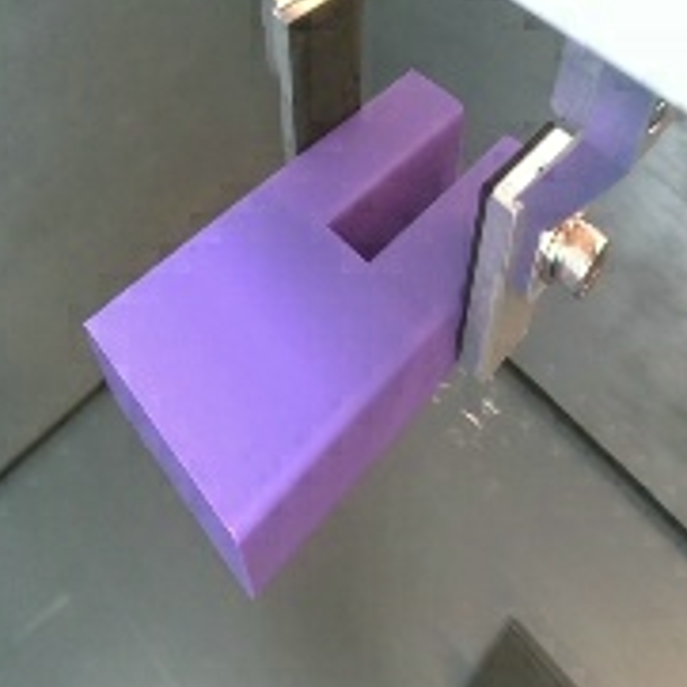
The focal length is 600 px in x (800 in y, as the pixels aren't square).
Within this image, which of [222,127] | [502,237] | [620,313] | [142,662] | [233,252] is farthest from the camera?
[222,127]

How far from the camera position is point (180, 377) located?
12.0 centimetres

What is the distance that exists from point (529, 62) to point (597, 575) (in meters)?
0.246

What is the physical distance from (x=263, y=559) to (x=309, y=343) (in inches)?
1.34

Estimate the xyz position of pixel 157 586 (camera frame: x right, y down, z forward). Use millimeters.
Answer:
(-102, 100, 325)

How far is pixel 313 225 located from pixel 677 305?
11.53 inches

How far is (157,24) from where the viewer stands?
1.231ft

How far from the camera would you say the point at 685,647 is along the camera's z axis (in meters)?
0.325

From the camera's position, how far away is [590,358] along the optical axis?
0.371 meters

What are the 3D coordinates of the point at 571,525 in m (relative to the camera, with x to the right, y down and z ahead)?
(0.138, 0.083, 0.354)

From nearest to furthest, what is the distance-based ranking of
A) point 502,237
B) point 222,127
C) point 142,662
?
point 502,237
point 142,662
point 222,127

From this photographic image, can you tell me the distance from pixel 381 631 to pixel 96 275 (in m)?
0.230

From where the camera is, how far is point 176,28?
382 mm

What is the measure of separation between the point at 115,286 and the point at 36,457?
0.293ft

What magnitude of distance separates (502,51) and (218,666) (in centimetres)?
33.4

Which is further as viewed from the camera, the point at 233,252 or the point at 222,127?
the point at 222,127

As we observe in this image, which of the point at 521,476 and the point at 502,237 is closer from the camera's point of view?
the point at 502,237

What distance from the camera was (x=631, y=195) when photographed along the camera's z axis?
0.361 metres

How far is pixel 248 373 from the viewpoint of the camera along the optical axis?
121 millimetres

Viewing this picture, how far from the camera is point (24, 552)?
12.96 inches

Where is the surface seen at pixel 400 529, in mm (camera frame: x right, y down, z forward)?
(34, 82, 347)

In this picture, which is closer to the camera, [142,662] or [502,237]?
[502,237]

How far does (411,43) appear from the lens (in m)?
0.425
